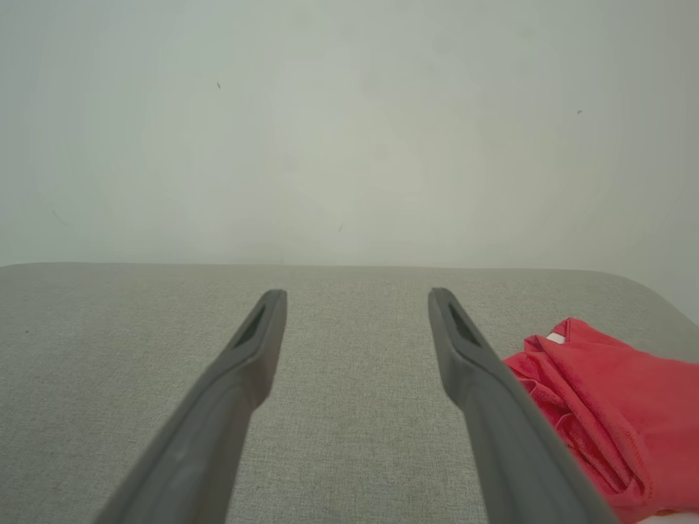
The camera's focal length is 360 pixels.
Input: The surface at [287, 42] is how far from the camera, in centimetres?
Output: 53.4 cm
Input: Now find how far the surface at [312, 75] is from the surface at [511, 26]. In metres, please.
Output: 0.296 m
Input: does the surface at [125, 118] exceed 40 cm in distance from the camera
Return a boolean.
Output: True
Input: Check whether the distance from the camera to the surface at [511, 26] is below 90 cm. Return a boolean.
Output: True
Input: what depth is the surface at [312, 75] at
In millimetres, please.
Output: 548 mm
